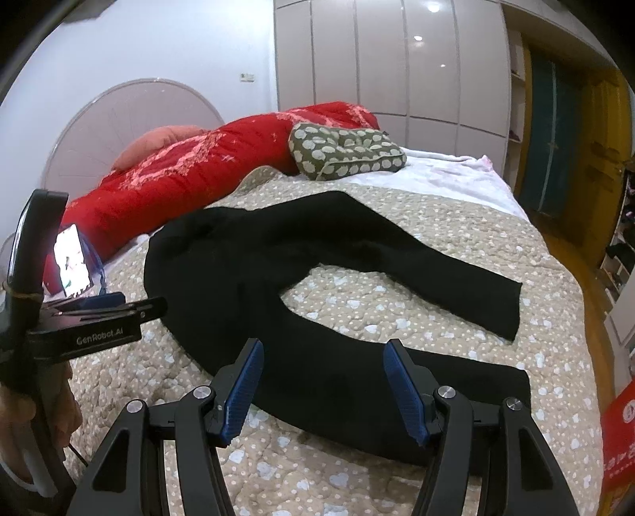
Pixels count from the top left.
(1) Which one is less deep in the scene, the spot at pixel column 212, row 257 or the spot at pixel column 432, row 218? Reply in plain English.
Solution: Closer: the spot at pixel column 212, row 257
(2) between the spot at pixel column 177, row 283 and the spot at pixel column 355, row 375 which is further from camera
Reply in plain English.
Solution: The spot at pixel column 177, row 283 lies farther out.
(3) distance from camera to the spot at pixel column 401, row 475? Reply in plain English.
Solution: About 0.127 m.
